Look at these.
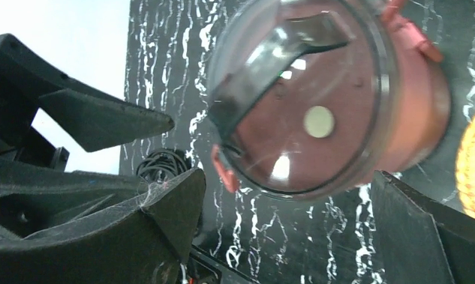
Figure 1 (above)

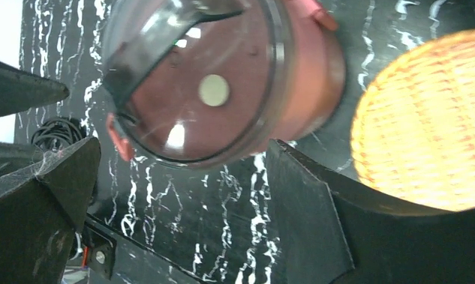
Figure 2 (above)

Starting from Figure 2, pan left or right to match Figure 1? Left
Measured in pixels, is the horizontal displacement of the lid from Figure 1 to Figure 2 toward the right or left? Left
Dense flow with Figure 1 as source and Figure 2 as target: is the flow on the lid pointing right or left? Left
